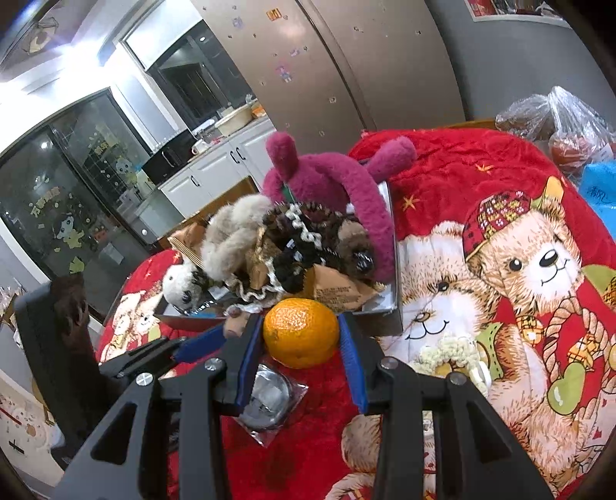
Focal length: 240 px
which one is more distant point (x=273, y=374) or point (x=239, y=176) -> Point (x=239, y=176) is deeper.
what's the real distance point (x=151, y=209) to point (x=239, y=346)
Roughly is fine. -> The distance is about 2.37 meters.
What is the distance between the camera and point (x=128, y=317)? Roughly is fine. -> About 0.41 meters from the camera.
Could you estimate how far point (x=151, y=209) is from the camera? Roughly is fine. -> 1.92 meters from the camera.
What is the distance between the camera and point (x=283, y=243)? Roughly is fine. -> It's about 0.24 meters away.
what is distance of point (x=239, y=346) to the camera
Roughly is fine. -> I'd say 0.09 meters.
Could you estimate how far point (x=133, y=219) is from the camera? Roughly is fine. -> Close to 1.71 meters.
